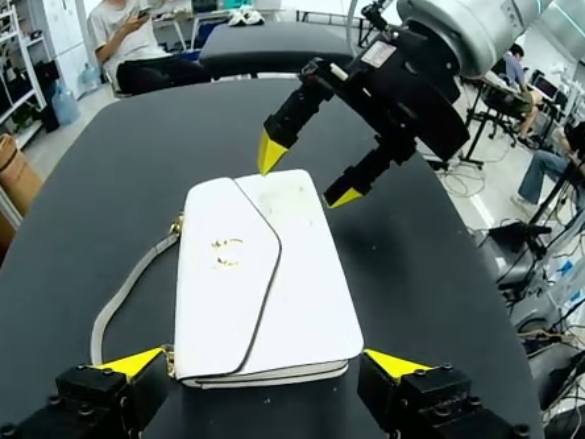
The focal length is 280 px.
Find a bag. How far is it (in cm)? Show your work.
Pixel: (257, 276)
Edges: (176, 290), (343, 270)
Span in pixels = √((343 - 176)² + (290 - 270)²) = 168 px
Real span ≈ 13.4 cm
Distance from the camera = focal length × real span / span in pixels = 280 × 13.4 / 168 = 22.3 cm
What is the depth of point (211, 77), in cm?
92.1
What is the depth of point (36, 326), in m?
0.242
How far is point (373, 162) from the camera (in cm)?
25.6
